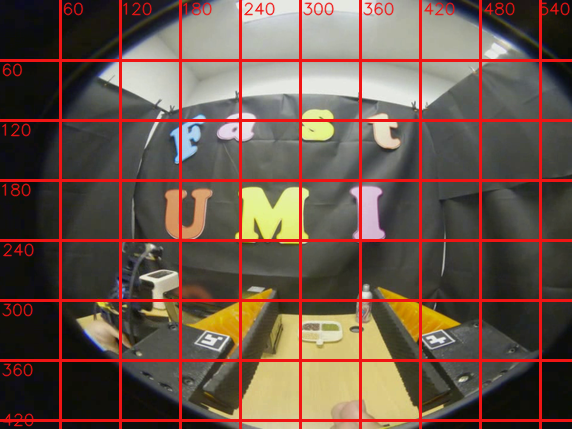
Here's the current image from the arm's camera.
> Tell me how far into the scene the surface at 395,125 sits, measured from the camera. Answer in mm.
994 millimeters.
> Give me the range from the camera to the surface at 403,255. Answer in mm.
851 millimeters.
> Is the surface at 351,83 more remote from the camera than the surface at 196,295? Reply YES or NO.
YES.
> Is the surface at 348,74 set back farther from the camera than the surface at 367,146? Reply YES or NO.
YES.
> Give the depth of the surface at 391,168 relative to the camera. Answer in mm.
925 millimeters.
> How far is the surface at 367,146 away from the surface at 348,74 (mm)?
1035 millimeters.
